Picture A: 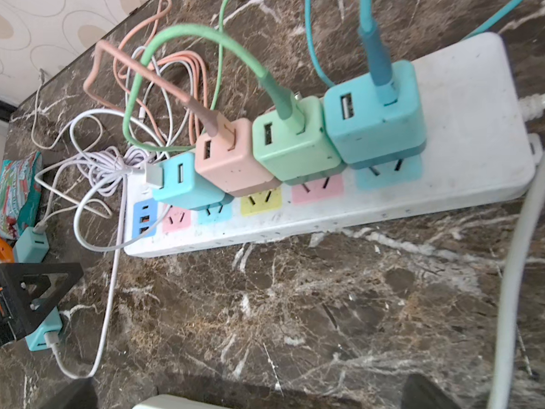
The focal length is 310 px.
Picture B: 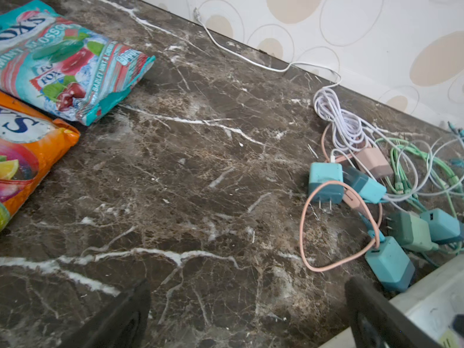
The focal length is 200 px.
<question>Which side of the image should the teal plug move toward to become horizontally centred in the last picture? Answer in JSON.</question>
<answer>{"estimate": "left"}</answer>
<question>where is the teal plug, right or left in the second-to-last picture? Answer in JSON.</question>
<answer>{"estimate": "left"}</answer>
